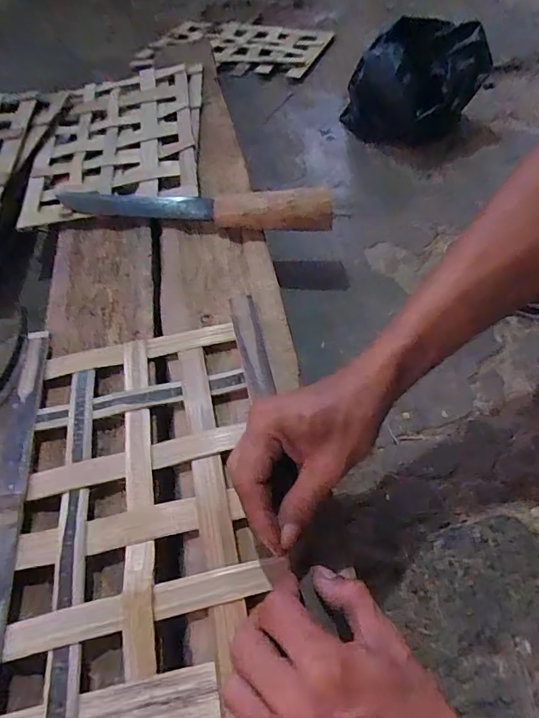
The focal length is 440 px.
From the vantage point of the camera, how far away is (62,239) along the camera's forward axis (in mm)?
524

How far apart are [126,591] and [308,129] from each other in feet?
2.319

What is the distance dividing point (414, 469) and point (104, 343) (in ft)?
1.025

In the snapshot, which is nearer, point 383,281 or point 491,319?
point 491,319

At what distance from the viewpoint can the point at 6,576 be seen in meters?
0.299

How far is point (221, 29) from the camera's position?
39.90 inches

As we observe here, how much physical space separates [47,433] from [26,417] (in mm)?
24

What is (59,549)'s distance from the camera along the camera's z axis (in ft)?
1.022

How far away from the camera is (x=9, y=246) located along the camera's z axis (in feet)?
1.777

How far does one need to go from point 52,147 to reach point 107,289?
0.298 m

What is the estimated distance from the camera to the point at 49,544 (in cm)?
31.4

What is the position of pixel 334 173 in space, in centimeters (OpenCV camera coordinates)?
(9.7, -27.7, 66.4)

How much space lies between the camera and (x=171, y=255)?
0.495 metres

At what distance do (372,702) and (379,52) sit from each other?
72.9 centimetres

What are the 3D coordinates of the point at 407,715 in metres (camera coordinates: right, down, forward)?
(0.065, 0.169, 0.210)

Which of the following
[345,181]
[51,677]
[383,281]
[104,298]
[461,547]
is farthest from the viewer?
[345,181]

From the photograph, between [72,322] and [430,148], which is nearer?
[72,322]

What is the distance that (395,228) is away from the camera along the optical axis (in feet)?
1.892

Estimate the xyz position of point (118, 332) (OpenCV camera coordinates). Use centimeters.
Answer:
(-14.9, -2.6, 43.7)

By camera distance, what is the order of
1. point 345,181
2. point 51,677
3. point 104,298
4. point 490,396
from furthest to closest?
point 345,181 → point 104,298 → point 490,396 → point 51,677

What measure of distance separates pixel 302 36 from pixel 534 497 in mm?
1005

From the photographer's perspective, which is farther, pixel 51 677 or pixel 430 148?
pixel 430 148

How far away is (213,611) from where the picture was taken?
285mm
